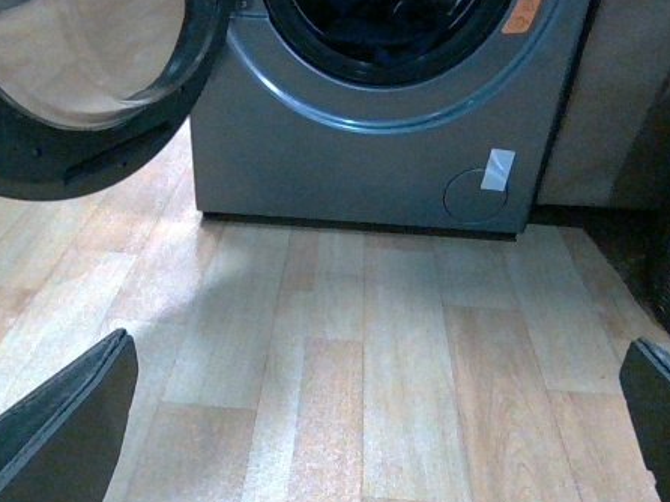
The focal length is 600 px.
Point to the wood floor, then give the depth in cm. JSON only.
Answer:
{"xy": [364, 400], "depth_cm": 80.2}

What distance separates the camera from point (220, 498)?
2.174 ft

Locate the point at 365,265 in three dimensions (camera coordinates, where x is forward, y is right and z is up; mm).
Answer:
(1053, 53, -25)

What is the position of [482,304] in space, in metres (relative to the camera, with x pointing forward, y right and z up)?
(0.988, 0.241, -0.087)

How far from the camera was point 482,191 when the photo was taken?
1.058 metres

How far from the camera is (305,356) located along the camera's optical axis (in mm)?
860

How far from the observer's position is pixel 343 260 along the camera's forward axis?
105.6 centimetres

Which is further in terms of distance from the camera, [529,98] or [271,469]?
[529,98]

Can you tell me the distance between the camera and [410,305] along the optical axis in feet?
3.184

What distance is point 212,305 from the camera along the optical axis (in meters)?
0.931

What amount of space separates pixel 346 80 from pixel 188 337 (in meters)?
0.463

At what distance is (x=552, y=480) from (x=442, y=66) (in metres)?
0.599

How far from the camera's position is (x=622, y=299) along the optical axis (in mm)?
1030

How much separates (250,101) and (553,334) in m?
0.606

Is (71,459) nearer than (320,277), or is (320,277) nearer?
(71,459)

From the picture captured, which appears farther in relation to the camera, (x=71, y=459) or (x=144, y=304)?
(x=144, y=304)

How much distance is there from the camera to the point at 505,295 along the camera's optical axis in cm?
101.2

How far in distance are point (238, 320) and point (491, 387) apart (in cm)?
38.1
